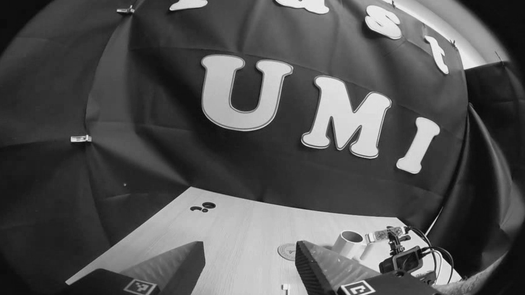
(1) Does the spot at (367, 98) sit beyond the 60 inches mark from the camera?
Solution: No
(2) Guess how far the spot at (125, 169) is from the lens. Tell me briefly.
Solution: About 25.0 inches from the camera.
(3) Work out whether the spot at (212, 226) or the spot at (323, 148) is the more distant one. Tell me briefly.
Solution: Looks like the spot at (323, 148).
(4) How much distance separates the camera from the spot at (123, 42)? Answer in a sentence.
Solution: Its depth is about 20.7 inches.
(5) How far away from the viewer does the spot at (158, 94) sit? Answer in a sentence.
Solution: I'd say 25.4 inches.
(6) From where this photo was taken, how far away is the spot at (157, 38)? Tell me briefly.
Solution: Close to 22.6 inches.
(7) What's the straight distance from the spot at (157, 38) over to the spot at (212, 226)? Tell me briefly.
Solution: Somewhere around 34.1 inches.
